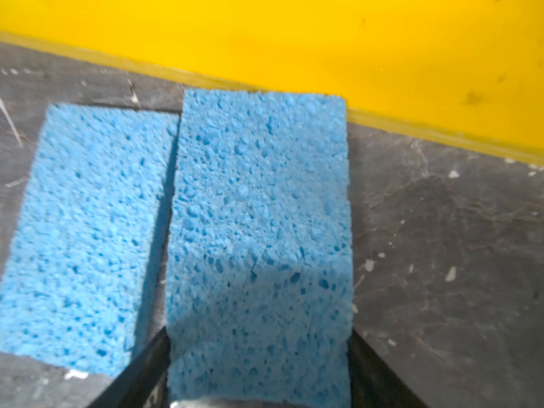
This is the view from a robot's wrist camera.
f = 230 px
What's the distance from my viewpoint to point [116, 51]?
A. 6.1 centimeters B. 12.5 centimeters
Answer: B
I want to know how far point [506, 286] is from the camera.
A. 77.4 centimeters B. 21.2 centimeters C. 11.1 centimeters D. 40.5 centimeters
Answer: C
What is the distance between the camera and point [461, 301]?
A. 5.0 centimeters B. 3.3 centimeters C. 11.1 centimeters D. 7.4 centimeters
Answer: C
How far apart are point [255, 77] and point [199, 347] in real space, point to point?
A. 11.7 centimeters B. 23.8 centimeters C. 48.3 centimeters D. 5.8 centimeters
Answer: A
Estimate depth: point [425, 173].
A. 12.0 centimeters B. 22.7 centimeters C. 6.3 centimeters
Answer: A
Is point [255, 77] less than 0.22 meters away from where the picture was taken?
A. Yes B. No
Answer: A
